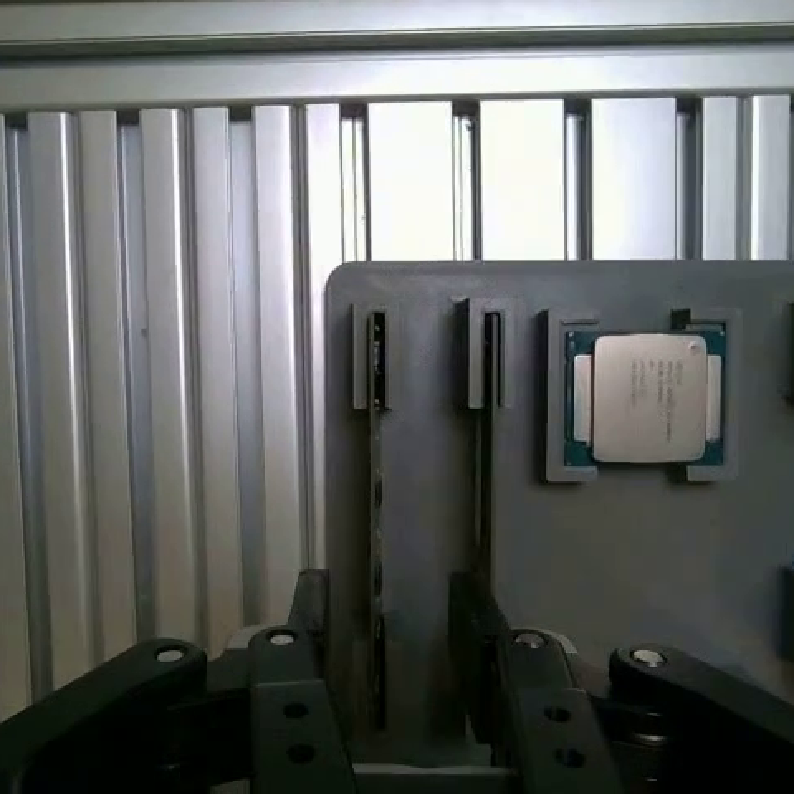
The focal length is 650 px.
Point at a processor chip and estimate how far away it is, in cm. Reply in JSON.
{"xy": [649, 376], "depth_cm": 21.1}
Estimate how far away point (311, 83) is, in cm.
23.0
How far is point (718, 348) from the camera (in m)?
0.213
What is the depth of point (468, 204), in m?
0.232
